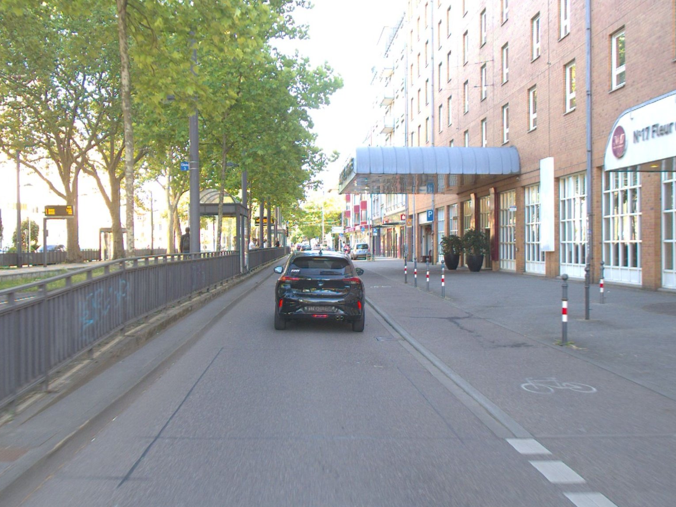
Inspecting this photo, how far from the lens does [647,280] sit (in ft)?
68.6

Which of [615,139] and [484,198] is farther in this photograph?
[484,198]

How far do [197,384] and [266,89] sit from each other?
51.6 feet

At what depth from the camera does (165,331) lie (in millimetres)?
11055

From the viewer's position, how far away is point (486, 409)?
6.93 meters

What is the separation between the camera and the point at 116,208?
2208 inches

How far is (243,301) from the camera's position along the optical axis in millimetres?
19354

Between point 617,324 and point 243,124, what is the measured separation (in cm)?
1337

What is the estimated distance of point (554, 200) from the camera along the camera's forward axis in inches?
1105

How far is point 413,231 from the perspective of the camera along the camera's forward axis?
63158 millimetres

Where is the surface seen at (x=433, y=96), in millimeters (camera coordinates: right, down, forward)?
(6912, -10833, 51576)

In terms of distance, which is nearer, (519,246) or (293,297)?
(293,297)

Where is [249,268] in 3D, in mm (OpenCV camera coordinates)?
(-3664, 601, 29172)

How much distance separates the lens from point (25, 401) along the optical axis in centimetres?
600

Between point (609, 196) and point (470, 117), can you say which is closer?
point (609, 196)

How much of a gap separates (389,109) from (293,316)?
64801 millimetres

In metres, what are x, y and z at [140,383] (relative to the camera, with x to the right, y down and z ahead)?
(-2.07, 1.29, 7.39)

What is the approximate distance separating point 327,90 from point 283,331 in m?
11.4

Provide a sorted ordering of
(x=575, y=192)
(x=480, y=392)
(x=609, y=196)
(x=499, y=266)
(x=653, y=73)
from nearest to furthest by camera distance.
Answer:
(x=480, y=392)
(x=653, y=73)
(x=609, y=196)
(x=575, y=192)
(x=499, y=266)

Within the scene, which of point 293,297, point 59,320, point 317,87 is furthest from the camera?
point 317,87

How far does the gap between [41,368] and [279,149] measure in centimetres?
1777

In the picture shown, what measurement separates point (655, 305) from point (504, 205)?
67.3 feet

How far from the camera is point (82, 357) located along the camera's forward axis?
785cm
